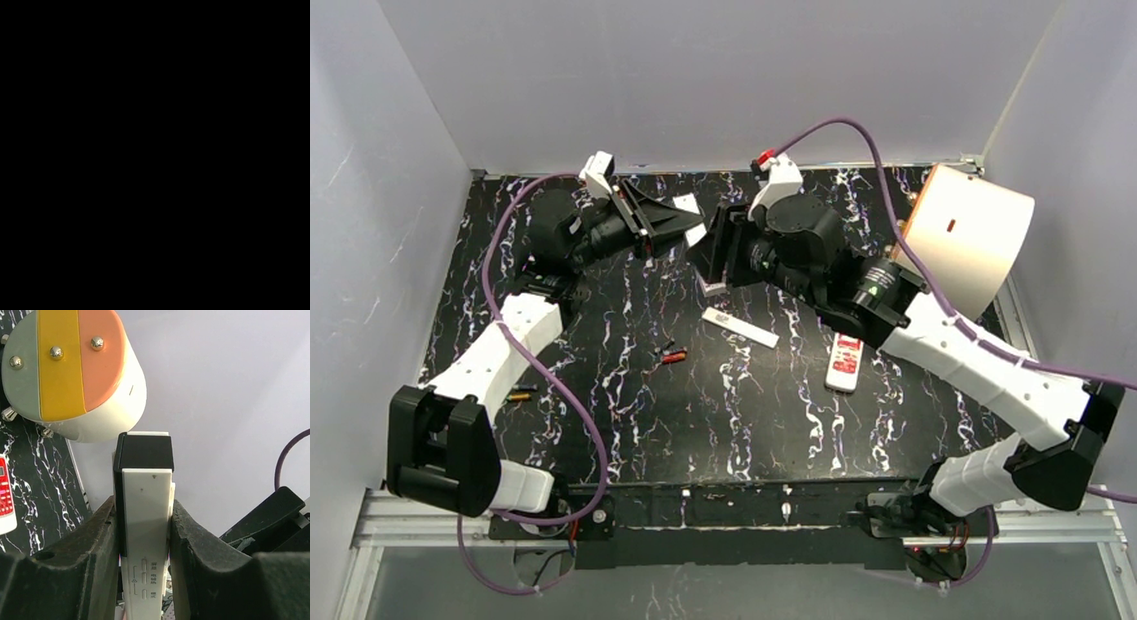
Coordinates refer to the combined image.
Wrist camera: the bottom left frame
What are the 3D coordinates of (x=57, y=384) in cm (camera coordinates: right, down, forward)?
(-16.6, -13.7, 47.1)

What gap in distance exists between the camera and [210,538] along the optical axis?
89mm

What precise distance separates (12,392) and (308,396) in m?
0.658

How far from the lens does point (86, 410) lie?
46.0 cm

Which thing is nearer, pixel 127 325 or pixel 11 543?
pixel 11 543

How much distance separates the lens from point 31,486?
567mm

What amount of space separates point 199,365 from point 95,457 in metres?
0.385

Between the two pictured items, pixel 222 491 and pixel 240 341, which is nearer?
pixel 240 341

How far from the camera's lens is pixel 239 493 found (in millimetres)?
798

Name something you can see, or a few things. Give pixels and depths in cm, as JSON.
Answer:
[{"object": "long white remote", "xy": [146, 524], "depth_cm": 11.5}]

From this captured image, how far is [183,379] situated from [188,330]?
0.379ft

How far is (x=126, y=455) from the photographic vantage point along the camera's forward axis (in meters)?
0.107

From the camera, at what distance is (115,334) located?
47.0cm

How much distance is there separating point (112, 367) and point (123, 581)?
0.395 meters

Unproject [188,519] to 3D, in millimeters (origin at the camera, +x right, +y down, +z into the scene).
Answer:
(13, 21, 108)

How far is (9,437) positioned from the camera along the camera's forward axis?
0.525 metres

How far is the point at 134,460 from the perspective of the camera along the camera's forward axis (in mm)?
104

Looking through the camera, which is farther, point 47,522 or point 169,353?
point 169,353
